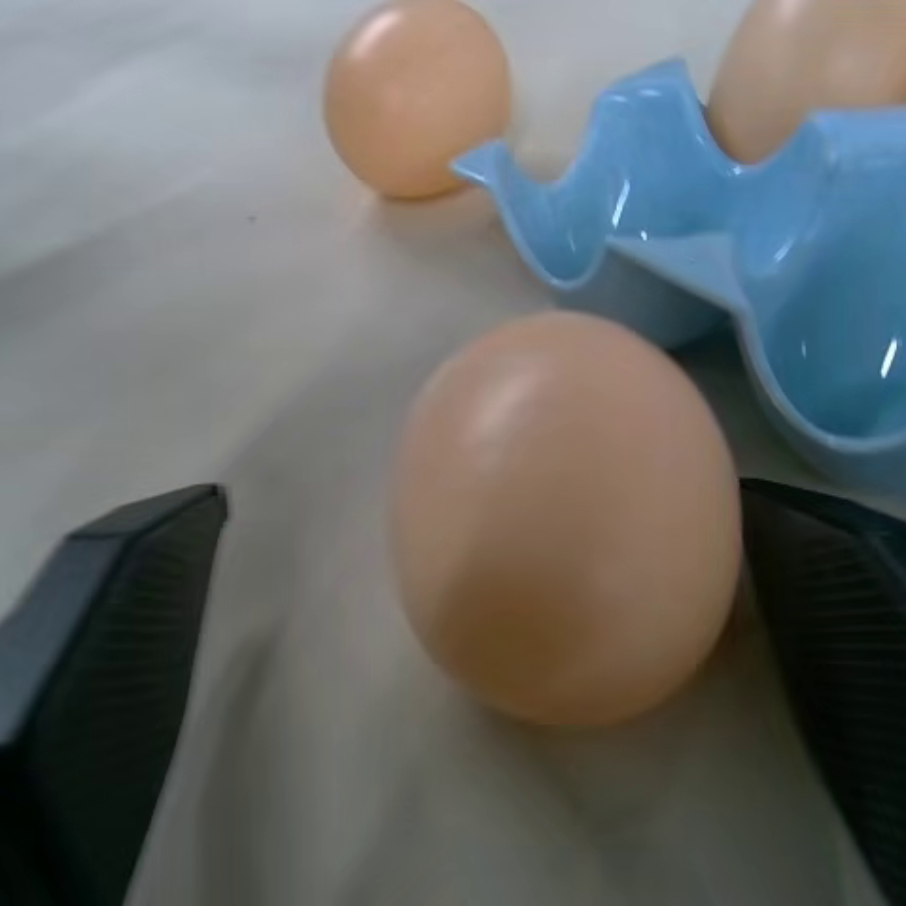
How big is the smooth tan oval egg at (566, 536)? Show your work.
Real size ≈ 4.5 cm
Edge pixels: (566, 313), (566, 723)
Size in pixels = 723 - 313 = 410 px
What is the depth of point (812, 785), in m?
0.08
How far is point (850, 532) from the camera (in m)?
0.07
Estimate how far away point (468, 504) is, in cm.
7.8
